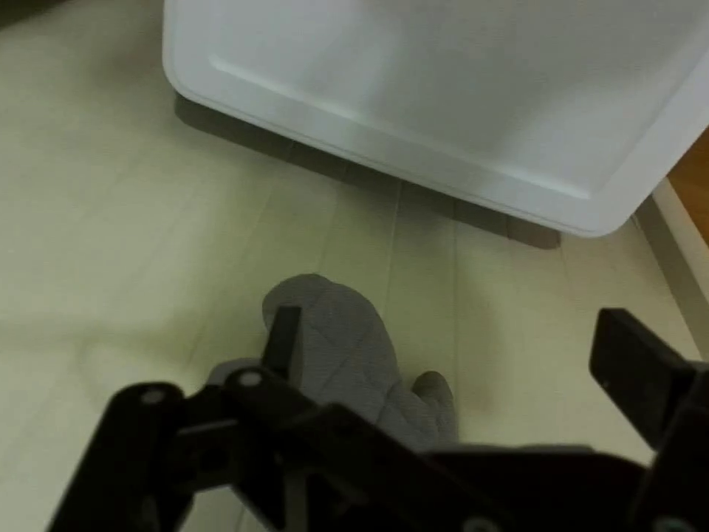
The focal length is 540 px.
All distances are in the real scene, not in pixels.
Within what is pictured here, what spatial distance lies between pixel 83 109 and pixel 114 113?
0.036 m

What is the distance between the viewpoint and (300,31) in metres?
0.548

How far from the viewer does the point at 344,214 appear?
26.53 inches

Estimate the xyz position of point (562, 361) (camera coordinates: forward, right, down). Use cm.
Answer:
(60.9, 23.1, 10.7)

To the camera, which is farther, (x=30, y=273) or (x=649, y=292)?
(x=649, y=292)

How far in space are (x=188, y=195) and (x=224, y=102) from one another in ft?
0.366

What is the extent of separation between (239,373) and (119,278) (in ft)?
1.412

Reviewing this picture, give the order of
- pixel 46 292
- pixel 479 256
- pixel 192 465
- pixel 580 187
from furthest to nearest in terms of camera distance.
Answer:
pixel 479 256 → pixel 580 187 → pixel 46 292 → pixel 192 465

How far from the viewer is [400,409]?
1.361 ft

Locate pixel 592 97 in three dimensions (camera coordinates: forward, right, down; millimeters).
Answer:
(550, 238, -168)

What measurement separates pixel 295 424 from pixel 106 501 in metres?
0.031

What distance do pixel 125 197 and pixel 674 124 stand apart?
57.2cm

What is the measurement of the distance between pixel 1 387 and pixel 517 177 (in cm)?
53.0

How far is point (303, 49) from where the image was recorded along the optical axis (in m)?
0.559

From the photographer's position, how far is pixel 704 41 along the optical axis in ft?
1.639

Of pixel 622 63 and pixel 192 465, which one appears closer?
pixel 192 465

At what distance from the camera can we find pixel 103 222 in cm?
53.8

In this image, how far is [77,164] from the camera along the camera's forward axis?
0.584 m

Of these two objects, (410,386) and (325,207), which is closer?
(410,386)

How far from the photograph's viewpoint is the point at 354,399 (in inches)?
15.33

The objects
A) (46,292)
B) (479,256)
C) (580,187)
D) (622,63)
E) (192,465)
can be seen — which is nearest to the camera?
(192,465)

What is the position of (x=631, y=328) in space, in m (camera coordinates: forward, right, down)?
(0.143, 0.072, 0.016)

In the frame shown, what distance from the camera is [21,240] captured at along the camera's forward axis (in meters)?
0.492
